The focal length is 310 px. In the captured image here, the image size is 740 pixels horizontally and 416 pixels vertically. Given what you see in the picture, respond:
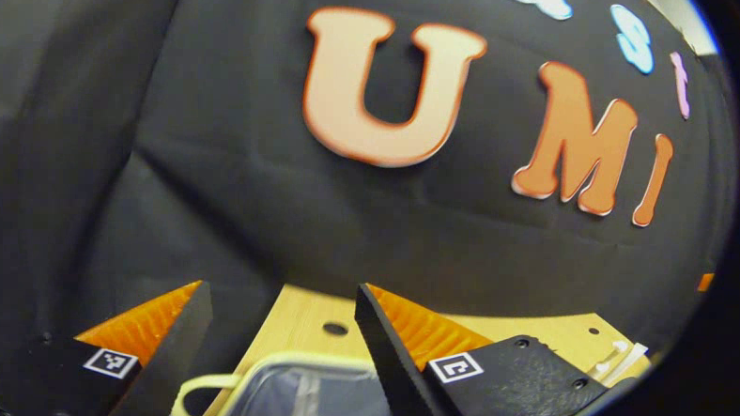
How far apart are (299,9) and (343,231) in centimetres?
53.9

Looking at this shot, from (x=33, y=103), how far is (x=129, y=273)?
0.472m

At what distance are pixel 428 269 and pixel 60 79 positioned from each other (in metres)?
0.857

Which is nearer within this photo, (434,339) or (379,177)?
(434,339)

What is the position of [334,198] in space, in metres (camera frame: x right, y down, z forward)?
(-0.072, -0.022, 0.616)

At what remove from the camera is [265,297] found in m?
0.696

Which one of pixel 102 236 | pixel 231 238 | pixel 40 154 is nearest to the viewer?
pixel 40 154

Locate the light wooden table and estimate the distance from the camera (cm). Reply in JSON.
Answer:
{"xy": [298, 316], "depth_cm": 61.9}

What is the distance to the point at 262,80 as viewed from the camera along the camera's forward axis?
1.693ft

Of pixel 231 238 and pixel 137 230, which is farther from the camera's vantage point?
pixel 231 238

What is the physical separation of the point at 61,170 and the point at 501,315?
1.120 metres

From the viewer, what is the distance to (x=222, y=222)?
0.615 m

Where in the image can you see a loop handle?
(190, 406)

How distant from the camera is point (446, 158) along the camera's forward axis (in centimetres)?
57.7

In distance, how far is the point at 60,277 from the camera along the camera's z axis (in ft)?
1.044

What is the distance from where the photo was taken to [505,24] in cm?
49.1

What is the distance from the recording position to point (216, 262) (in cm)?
64.3

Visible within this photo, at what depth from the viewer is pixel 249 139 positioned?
0.553m

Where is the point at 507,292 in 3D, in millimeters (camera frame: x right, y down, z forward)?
(395, 270, 749)
